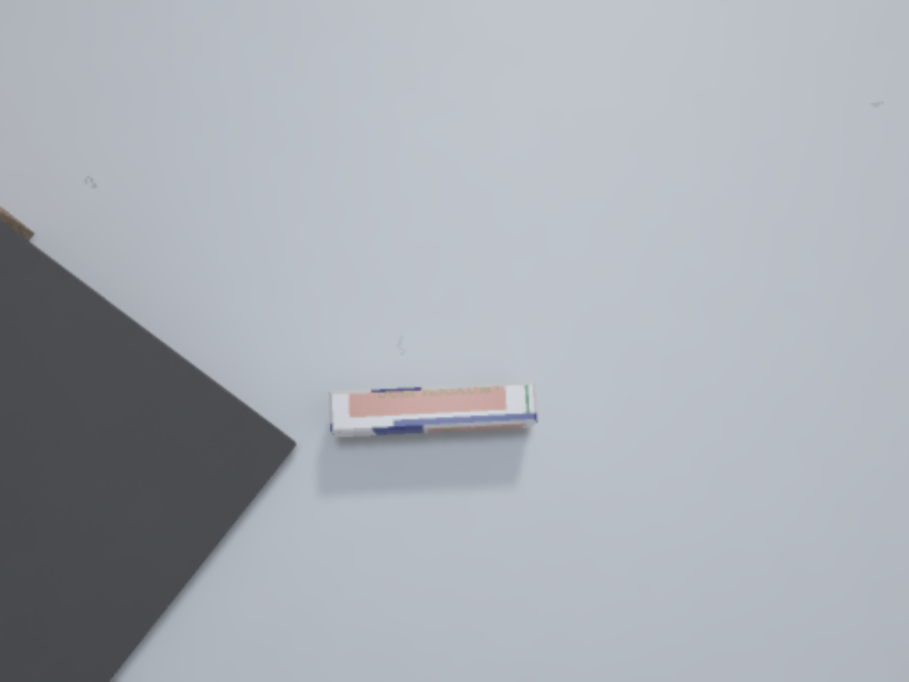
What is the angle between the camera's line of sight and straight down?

8°

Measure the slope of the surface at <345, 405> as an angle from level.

0°

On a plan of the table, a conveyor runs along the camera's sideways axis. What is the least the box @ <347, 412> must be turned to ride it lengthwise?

3°

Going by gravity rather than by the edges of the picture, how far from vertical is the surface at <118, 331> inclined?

65°

